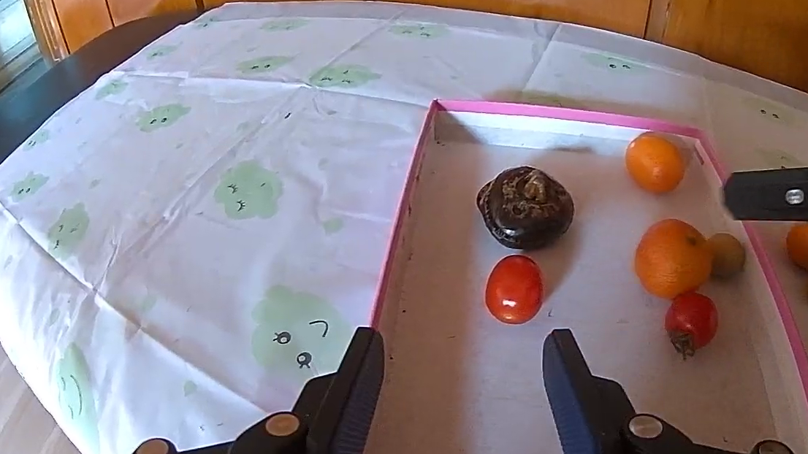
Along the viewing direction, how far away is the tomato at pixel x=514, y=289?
7.2 inches
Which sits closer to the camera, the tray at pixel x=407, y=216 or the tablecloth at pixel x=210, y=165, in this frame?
The tray
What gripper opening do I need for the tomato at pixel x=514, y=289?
1.0 inches
